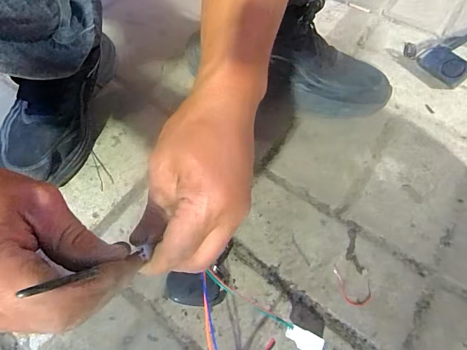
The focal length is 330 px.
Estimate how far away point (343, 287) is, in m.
0.324
